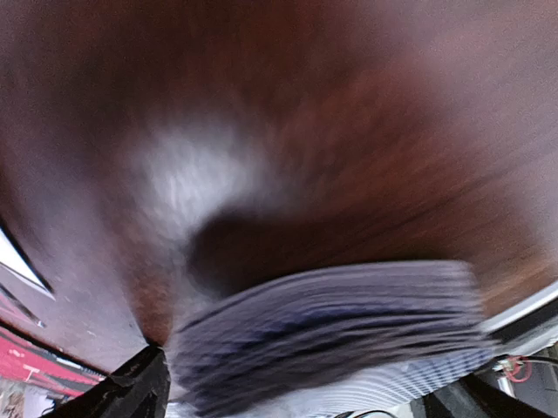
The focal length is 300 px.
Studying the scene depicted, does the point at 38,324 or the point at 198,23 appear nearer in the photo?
the point at 198,23

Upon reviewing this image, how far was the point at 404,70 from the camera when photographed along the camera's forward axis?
3.0cm

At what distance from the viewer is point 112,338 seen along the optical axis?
0.278ft

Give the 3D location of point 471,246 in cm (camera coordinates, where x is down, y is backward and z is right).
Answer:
(0.9, -5.9, 4.4)

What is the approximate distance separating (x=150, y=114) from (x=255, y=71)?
0.013 meters

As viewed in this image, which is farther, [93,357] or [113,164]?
[93,357]

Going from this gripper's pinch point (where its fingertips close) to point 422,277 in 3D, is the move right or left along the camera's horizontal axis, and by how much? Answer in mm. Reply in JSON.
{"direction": "right", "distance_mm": 31}

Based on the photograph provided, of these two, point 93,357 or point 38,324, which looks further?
point 93,357

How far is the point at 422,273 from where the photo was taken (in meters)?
0.063

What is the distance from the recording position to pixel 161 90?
0.029 m

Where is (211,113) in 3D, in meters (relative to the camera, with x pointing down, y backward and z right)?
(-0.011, -0.032, -0.008)

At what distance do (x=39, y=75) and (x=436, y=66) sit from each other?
4.7 cm

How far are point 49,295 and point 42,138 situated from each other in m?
0.056

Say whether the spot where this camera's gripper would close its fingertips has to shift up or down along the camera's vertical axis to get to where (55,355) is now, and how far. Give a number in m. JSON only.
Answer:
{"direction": "down", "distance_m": 0.020}

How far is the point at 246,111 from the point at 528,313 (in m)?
0.178

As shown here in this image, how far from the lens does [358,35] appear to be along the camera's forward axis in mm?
26

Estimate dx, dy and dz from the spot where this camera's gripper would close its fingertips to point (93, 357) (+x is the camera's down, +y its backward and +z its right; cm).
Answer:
(1.7, -1.5, -9.1)

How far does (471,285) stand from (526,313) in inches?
3.71

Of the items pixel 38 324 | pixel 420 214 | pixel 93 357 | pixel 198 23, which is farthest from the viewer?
pixel 93 357

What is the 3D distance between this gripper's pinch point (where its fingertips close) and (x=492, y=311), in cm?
9.3

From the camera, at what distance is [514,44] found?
0.026 m

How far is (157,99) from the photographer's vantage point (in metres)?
0.030

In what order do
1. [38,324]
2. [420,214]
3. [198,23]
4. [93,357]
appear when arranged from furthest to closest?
1. [93,357]
2. [38,324]
3. [420,214]
4. [198,23]

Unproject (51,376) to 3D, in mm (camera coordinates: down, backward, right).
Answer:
(144, -168, -196)

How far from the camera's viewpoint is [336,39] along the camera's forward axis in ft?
0.087

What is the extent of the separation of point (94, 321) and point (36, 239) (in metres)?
0.042

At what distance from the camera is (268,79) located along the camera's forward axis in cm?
2.9
